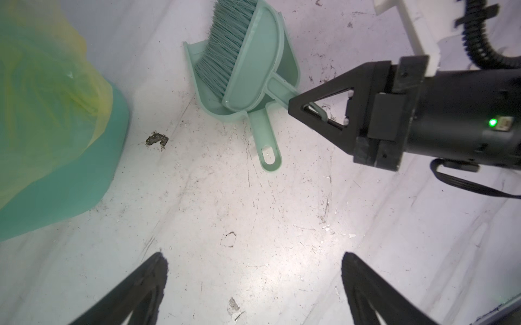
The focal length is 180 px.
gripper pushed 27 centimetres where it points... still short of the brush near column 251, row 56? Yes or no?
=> No
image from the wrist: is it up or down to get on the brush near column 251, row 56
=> Up
